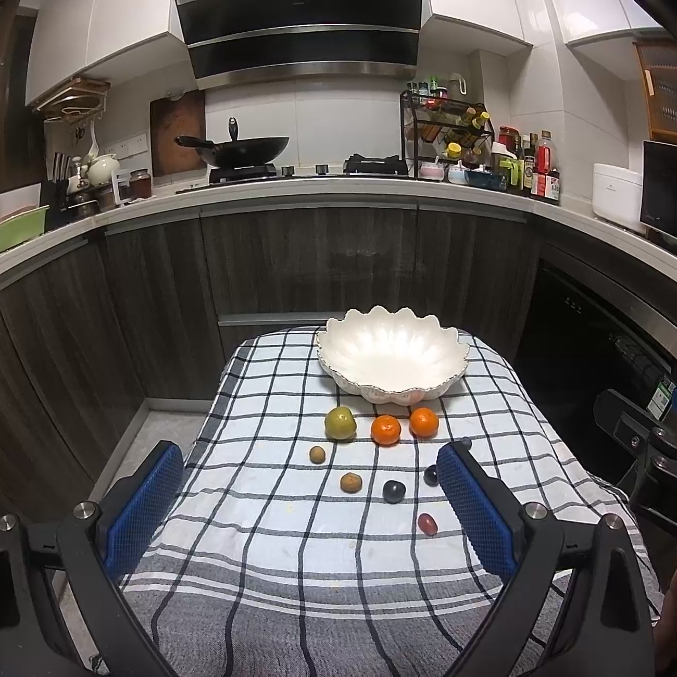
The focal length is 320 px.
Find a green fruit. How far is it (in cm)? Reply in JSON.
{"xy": [340, 424], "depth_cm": 44.7}
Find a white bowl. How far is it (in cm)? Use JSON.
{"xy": [401, 358], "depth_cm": 63.3}
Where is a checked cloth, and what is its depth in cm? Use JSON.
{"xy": [268, 569], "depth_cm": 29.3}
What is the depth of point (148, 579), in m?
0.233
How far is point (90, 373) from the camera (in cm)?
82.6
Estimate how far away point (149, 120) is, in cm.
101.9
